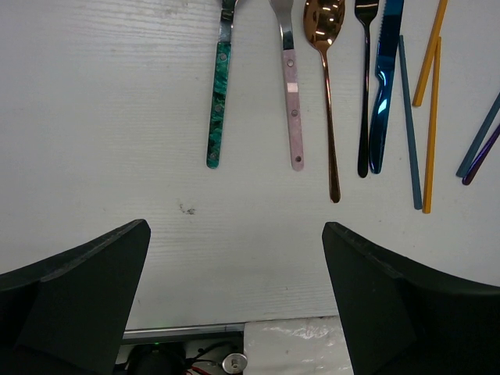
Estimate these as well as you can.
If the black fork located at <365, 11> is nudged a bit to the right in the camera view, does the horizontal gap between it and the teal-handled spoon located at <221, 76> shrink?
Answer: no
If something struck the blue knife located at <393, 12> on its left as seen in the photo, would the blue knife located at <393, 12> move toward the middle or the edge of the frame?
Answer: the edge
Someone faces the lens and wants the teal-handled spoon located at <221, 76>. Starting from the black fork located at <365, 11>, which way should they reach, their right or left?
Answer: right
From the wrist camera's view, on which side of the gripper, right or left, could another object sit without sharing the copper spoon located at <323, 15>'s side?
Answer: left
